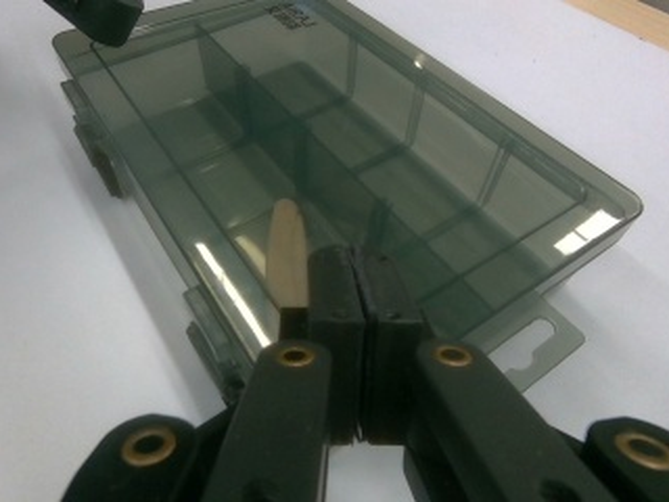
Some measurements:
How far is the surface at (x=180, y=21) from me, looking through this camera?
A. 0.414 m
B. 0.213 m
B. 0.213 m
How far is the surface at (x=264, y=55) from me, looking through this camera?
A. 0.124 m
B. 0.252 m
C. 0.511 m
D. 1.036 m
B. 0.252 m
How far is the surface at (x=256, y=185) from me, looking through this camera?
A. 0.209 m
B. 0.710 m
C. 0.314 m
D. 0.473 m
A. 0.209 m
